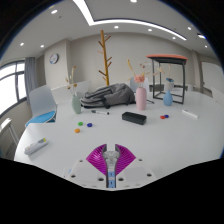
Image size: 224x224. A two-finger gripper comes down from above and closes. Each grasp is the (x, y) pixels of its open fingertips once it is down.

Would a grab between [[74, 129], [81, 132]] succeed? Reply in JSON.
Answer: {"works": true}

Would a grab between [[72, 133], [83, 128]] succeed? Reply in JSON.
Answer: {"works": true}

